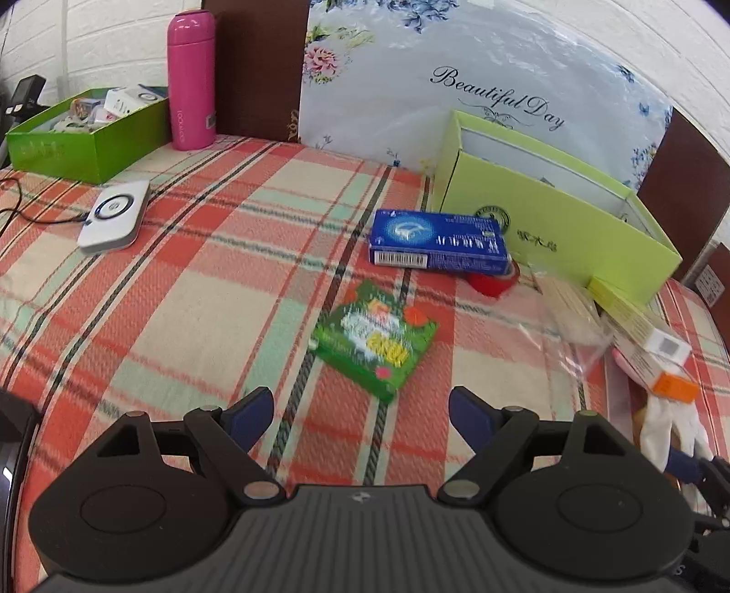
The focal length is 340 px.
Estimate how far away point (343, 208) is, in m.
0.315
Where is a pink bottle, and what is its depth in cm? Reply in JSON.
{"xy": [191, 77], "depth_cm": 31.0}
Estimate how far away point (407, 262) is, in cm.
26.1
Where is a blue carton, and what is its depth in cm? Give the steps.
Location: (437, 241)
Edge pixels: (369, 235), (507, 248)
Apparent span = √((507 − 369)² + (248 − 235)²) = 139 px
True span ≈ 11.1 cm
Depth = focal length × true span / apparent span = 340 × 11.1 / 139 = 27.2 cm
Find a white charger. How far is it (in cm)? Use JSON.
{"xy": [114, 219], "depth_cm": 23.3}
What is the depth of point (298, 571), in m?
0.040
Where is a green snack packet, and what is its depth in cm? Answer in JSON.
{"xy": [374, 342], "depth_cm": 20.0}
